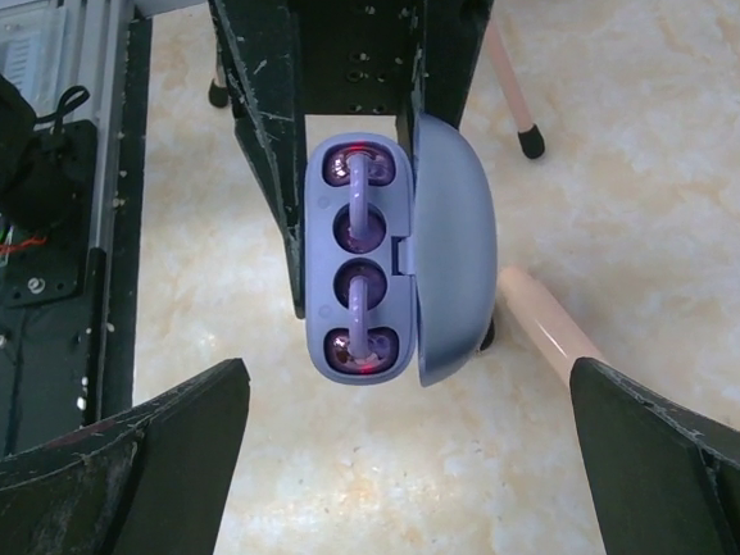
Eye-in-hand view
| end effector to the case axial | 0.8 centimeters |
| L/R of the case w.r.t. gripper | right |
